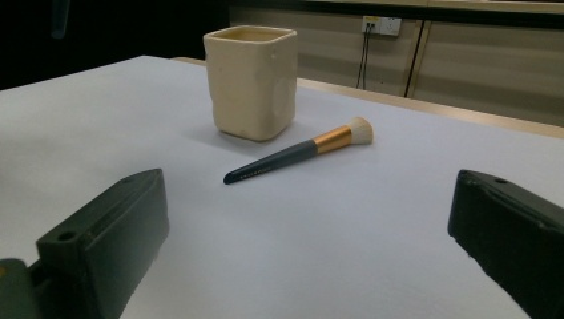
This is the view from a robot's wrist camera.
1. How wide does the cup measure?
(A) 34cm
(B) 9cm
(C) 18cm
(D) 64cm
B
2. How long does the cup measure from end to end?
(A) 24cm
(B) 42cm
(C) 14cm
C
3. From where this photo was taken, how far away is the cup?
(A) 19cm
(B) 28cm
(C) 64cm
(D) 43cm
B
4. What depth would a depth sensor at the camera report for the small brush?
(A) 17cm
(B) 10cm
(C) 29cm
C
